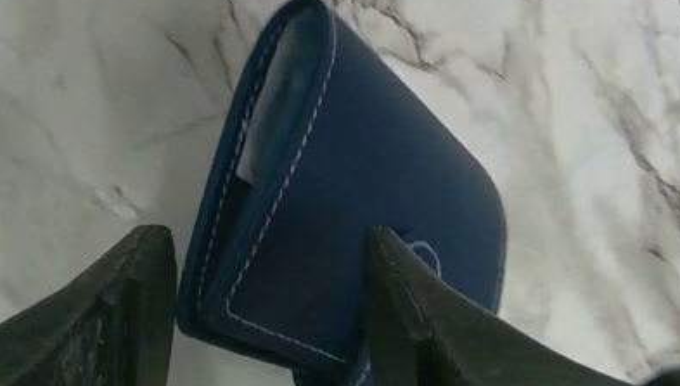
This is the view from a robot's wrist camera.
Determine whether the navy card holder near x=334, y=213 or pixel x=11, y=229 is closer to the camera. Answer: the navy card holder near x=334, y=213
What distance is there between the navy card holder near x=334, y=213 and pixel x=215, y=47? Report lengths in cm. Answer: 8.3 cm
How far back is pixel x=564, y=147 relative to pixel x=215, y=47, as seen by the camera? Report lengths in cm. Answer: 4.3 cm
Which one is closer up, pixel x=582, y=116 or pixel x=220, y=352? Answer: pixel x=220, y=352
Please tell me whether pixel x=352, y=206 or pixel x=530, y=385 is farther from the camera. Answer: pixel x=352, y=206
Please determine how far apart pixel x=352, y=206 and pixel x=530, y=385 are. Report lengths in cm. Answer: 9.6 cm
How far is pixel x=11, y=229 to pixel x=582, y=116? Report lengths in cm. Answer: 19.1 cm
